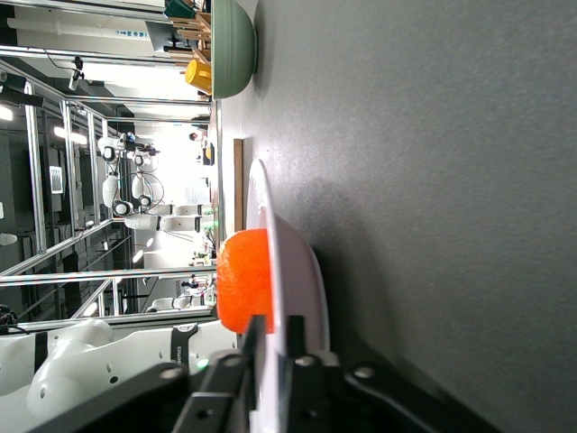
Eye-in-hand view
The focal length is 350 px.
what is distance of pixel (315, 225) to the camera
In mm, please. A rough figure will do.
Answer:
Approx. 225mm.
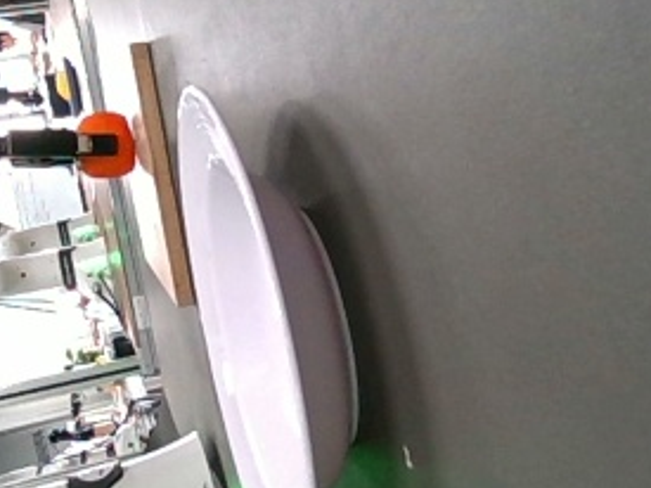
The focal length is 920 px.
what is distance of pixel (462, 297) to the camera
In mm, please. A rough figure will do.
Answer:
Approx. 236mm.
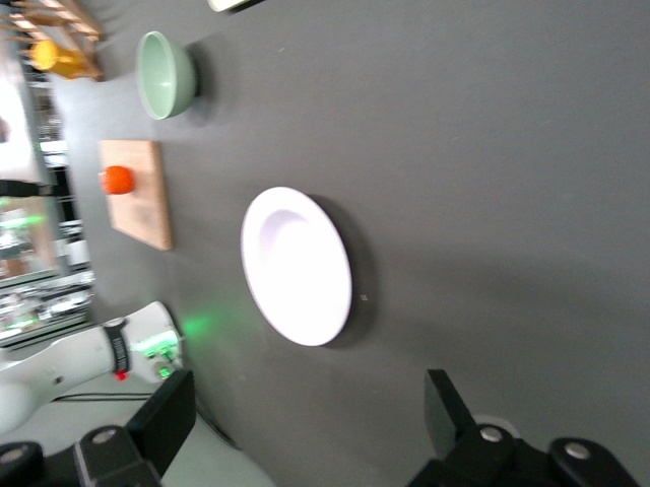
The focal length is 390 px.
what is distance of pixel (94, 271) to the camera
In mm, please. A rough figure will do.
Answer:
Approx. 1399mm.
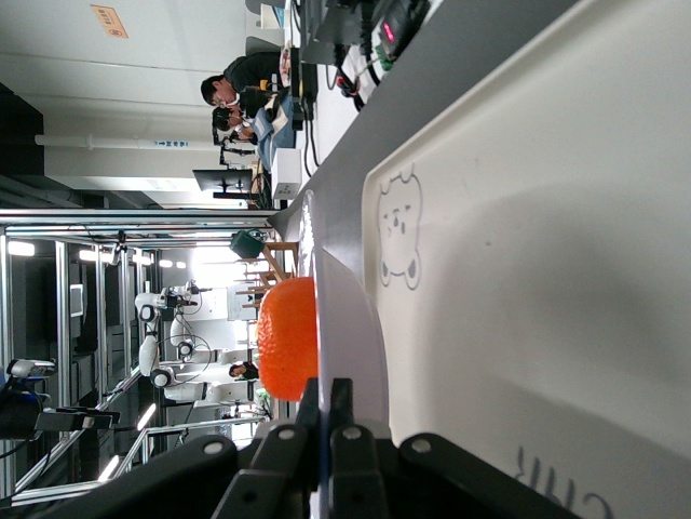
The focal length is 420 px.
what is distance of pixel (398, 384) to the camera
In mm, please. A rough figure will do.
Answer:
Approx. 366mm.
